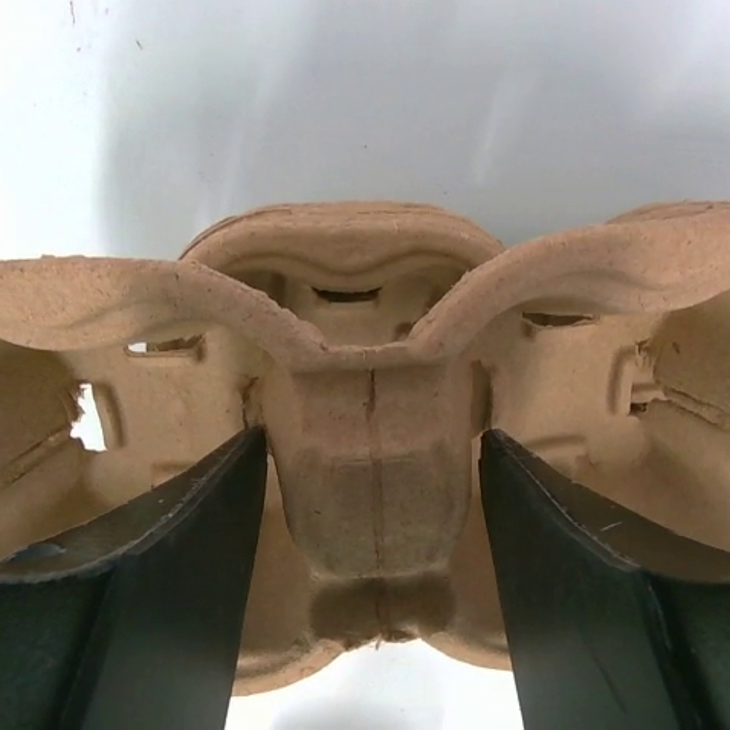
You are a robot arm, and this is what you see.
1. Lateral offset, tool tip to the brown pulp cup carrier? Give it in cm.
7.6 centimeters right
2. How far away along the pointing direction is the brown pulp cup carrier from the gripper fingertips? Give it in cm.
approx. 1.9 centimeters
